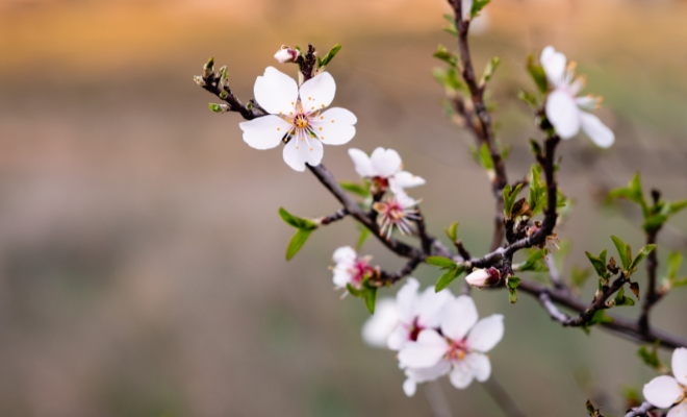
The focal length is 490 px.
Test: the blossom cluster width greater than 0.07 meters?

no

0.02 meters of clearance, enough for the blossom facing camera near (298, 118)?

no

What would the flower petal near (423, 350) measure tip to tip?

0.017 meters

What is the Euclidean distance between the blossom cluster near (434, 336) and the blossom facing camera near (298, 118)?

0.086 meters

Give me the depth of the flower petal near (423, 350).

0.169 meters

